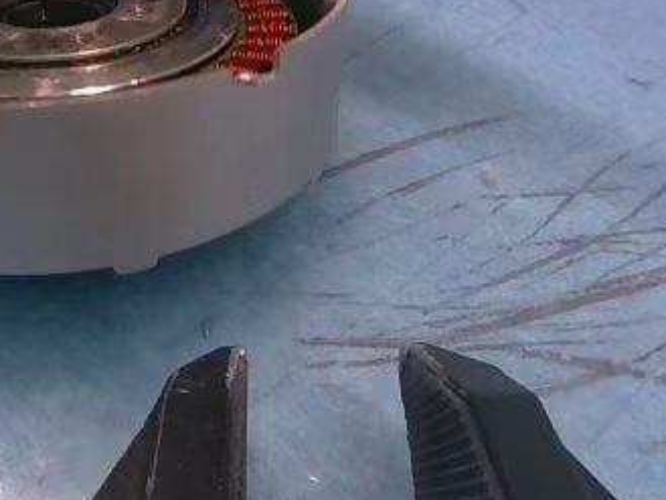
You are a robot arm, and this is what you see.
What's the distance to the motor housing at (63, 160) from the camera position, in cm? 9.2 cm
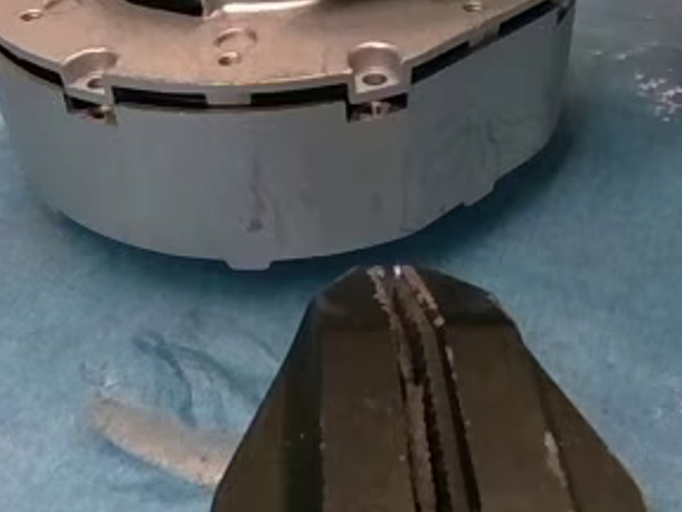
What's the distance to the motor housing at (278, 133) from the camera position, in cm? 11.6 cm
